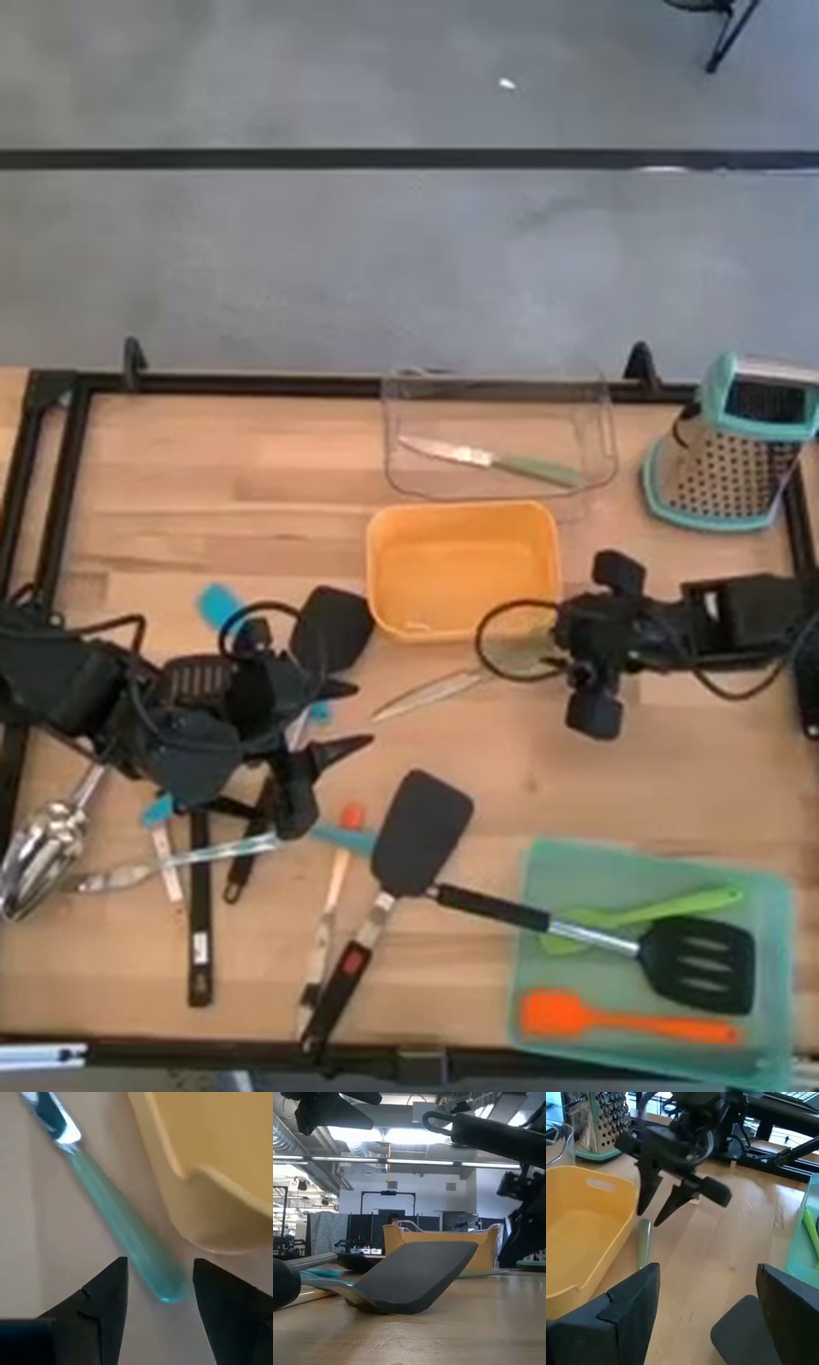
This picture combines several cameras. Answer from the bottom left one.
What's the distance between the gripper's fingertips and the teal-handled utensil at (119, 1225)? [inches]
1.5
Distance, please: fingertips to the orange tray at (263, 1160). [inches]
4.0
